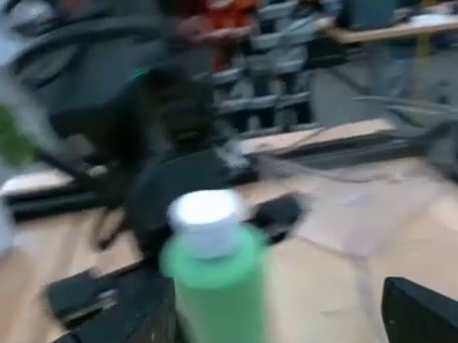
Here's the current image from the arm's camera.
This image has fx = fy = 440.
How close are the fingertips to the green bottle, distance-wise? Roughly 11.3 centimetres.
From the jaws, how far left or right is the white cap near (203, 214)? Left by 2.6 centimetres.
I need the approach-axis distance from the fingertips to the white cap near (203, 214). Roughly 10.3 centimetres.
